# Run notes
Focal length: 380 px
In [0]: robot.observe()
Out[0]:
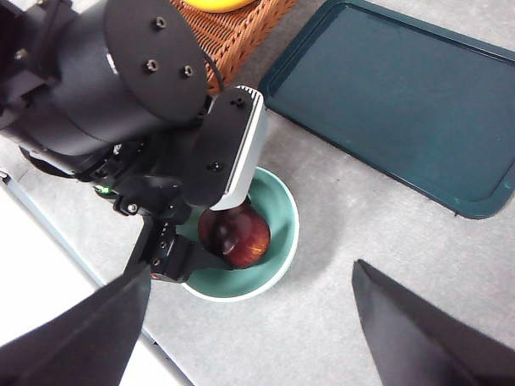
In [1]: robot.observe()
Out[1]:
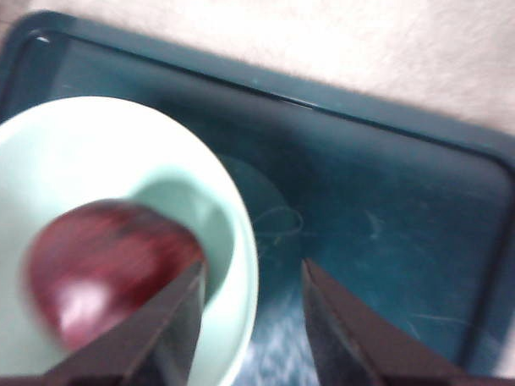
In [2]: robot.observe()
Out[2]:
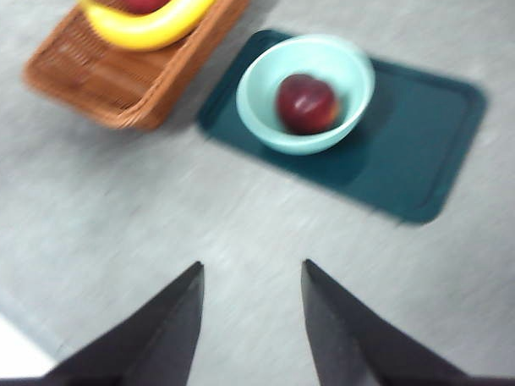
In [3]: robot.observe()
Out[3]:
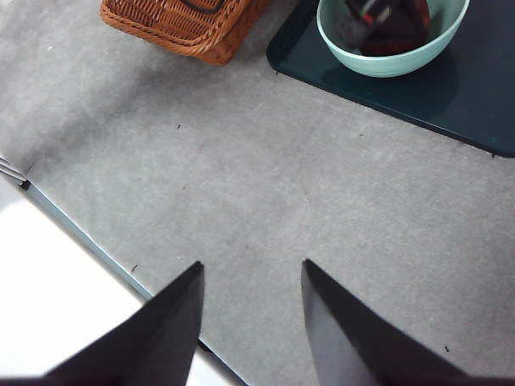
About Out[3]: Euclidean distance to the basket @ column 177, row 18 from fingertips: 44.1cm.
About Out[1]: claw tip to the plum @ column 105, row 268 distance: 4.8cm.
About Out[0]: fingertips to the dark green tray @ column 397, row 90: Right: 14.6cm; up: 1.9cm; forward: 28.5cm.
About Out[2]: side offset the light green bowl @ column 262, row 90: Right: 1.1cm.
